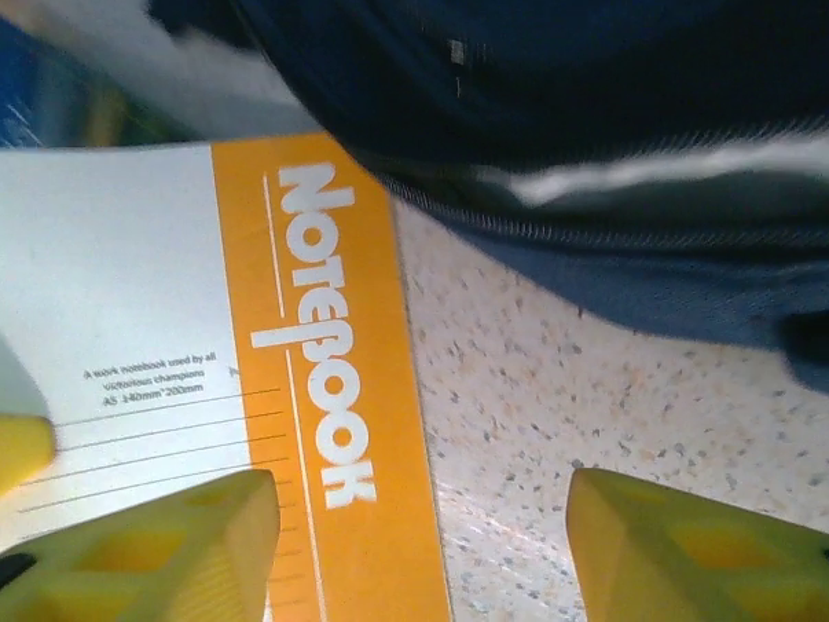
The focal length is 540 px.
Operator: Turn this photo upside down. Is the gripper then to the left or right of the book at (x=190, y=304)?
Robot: left
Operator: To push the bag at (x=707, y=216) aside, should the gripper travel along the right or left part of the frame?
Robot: right
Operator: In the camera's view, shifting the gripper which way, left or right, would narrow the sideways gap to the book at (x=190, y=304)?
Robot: left
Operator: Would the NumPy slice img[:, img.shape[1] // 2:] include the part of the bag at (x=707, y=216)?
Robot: yes
